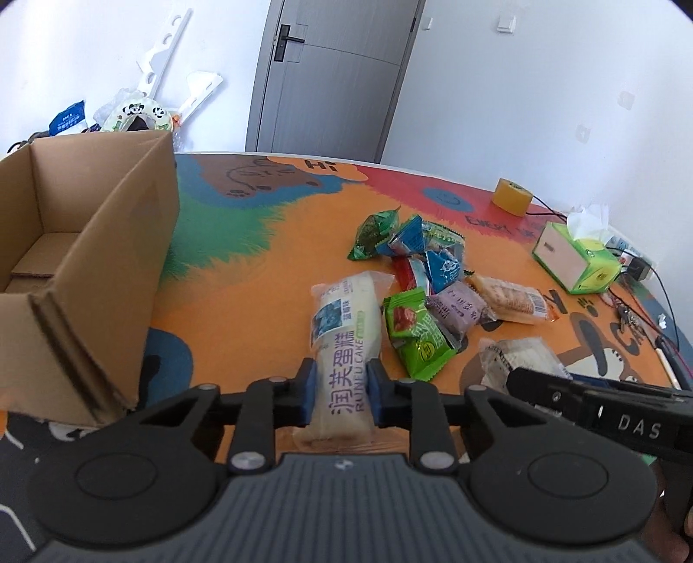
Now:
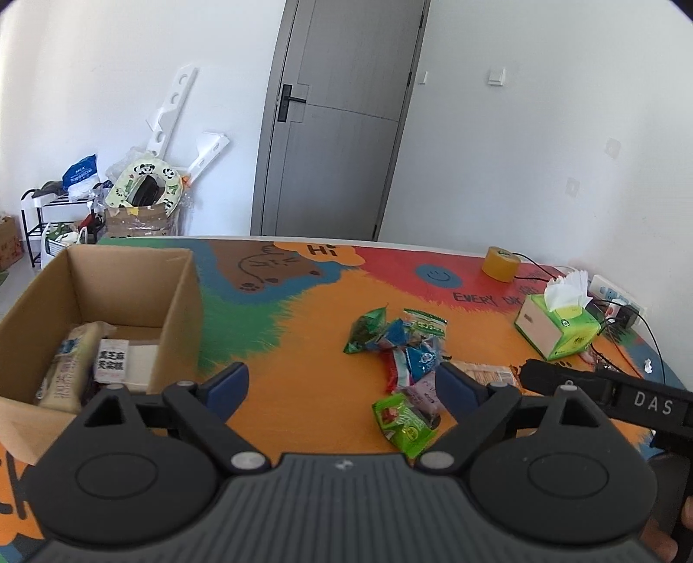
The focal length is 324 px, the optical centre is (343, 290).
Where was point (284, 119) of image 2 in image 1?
[281, 59]
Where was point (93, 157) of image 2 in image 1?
[81, 103]
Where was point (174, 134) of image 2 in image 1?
[166, 75]
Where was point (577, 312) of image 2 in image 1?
[599, 246]
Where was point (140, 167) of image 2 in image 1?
[128, 107]
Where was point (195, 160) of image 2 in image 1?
[186, 100]
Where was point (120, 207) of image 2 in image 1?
hidden
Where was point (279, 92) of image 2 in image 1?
[276, 32]
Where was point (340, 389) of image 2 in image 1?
hidden
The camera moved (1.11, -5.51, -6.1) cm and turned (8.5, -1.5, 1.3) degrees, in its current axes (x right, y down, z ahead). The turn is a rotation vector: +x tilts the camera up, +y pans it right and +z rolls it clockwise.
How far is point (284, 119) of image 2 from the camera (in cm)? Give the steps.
Match in image 1: (281, 59)
Lens distortion: too large to triangulate
Depth by eye ≈ 170.0 cm
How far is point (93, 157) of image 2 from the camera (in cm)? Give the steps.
Match in image 1: (81, 103)
Lens distortion: too large to triangulate
Depth by eye ≈ 141.4 cm
